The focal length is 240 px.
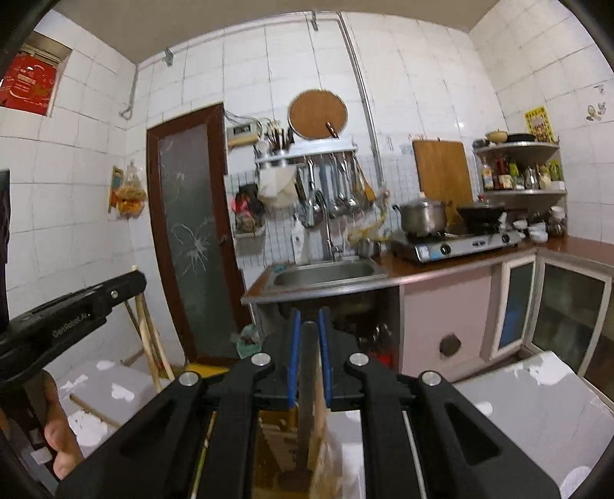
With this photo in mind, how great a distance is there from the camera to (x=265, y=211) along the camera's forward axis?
1355 millimetres

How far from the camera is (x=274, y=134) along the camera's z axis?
50.02 inches

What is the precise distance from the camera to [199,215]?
1415 mm

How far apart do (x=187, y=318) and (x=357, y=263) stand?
4.165 feet

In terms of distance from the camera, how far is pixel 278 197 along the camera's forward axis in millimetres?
1226

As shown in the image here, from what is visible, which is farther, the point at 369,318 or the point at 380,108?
the point at 380,108

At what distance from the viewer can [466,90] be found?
4.026 ft

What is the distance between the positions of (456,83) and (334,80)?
3.341 feet

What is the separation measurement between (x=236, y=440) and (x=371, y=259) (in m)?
1.21

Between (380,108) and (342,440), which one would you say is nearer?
(342,440)

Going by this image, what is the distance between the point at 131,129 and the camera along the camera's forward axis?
1.29 metres

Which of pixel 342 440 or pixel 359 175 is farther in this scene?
pixel 359 175

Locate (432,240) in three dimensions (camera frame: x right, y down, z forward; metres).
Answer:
(0.563, -0.053, 0.966)

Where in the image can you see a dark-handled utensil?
(309,346)

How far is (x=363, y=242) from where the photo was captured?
1322mm

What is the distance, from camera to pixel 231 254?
1.43 metres

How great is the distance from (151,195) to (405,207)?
5.355 ft

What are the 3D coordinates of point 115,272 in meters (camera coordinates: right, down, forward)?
(-1.316, 0.138, 1.222)
